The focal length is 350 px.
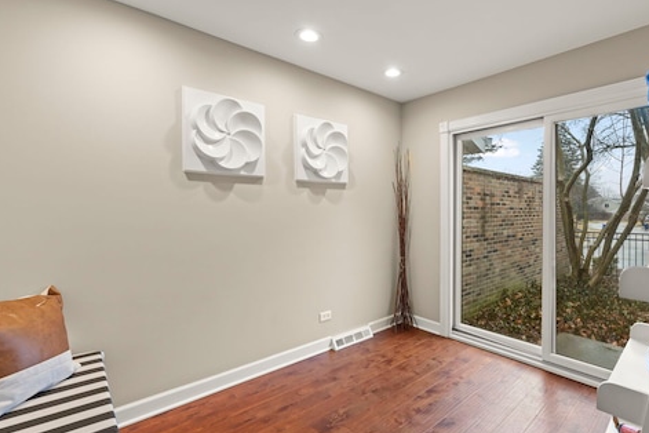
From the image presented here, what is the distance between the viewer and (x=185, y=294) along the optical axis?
2.56 metres

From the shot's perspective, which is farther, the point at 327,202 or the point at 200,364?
the point at 327,202

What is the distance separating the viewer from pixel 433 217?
3.62m

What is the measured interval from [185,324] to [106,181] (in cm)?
106

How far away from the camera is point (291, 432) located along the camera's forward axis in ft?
7.01

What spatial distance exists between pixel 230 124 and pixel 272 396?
1.98 metres

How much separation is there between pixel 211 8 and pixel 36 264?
1.81 metres

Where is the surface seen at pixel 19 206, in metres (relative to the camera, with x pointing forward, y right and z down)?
(2.09, -1.60, -0.06)

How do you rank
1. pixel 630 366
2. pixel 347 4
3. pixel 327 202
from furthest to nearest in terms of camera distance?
pixel 327 202
pixel 347 4
pixel 630 366

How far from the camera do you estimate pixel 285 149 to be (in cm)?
302

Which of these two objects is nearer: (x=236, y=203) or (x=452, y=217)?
(x=236, y=203)

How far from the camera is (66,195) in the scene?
220 cm

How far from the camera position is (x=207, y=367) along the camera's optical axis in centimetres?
265

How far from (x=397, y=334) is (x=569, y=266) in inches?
71.0

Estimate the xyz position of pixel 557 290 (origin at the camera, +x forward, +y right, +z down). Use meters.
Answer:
(2.65, 1.94, 0.61)

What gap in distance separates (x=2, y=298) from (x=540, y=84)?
383 cm

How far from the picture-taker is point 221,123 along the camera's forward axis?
2.61 m

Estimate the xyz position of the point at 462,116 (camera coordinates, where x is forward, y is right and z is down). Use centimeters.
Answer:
(330, 140, -100)

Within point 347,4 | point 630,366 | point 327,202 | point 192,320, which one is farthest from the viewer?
point 327,202

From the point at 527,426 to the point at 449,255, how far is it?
1736mm

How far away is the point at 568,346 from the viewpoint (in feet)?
8.48

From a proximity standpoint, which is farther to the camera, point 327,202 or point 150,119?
point 327,202

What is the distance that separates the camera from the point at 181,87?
254 centimetres
